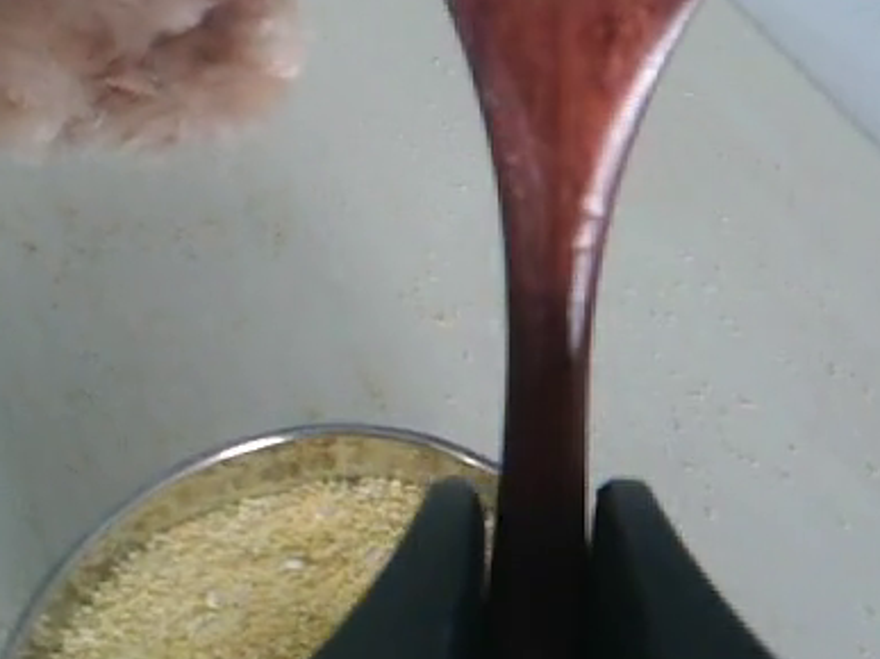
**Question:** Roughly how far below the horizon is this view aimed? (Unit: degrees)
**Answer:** 53°

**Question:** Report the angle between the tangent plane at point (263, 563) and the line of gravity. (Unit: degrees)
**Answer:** 70°

